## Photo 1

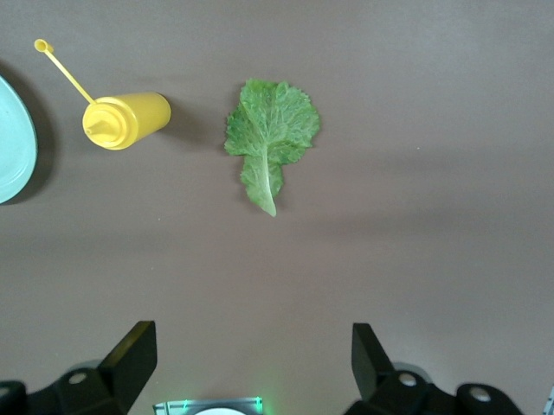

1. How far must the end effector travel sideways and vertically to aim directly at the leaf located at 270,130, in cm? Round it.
0 to the right, 13 up
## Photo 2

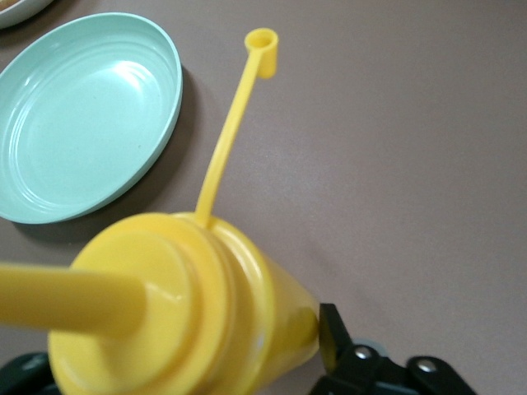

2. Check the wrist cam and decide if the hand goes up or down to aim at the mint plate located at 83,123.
up
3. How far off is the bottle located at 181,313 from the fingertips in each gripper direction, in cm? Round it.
1 to the left, 5 up, 10 back
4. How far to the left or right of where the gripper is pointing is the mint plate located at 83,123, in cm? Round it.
15 to the left
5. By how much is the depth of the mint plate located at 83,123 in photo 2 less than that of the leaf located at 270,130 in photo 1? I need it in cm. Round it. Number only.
15
